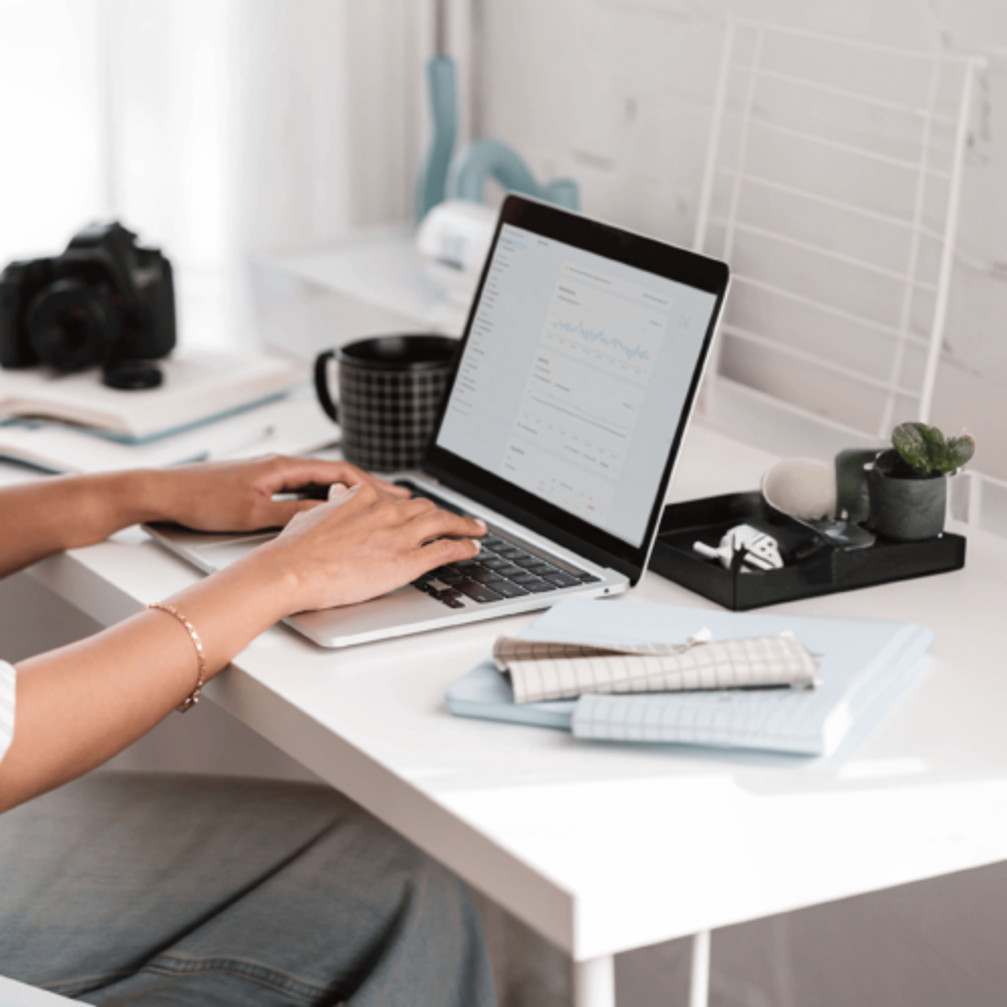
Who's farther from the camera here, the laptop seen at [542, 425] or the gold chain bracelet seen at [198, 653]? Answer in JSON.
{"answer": "laptop"}
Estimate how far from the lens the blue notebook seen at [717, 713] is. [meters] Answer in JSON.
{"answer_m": 1.09}
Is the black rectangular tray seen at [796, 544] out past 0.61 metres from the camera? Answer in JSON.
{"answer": true}
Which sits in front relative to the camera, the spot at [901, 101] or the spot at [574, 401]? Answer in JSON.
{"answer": "spot at [574, 401]"}
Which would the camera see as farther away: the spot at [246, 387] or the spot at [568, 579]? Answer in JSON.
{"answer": "spot at [246, 387]"}
